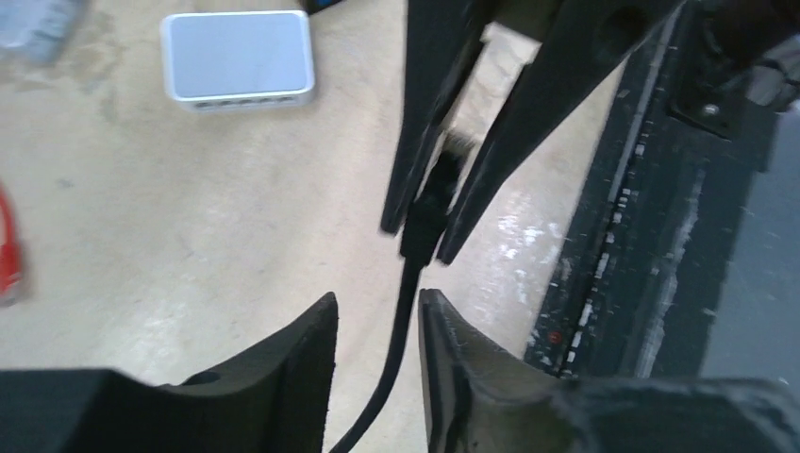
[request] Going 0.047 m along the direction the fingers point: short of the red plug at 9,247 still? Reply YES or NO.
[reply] YES
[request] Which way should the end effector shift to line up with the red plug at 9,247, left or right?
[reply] For the red plug at 9,247, it's left.
